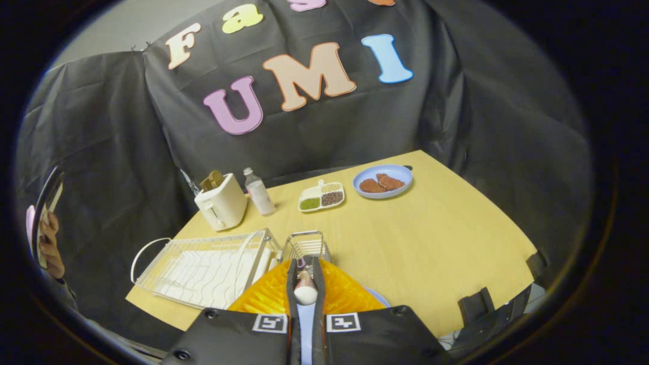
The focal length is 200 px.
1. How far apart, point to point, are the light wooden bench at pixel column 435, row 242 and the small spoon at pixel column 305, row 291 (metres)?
0.37 m
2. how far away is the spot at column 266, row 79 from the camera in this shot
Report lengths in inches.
30 in
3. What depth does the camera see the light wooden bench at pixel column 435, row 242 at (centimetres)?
36 cm
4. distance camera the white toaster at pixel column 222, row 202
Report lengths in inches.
23 in
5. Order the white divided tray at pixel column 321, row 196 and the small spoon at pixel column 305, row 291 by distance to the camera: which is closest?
The small spoon
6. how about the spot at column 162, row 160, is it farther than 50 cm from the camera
Yes
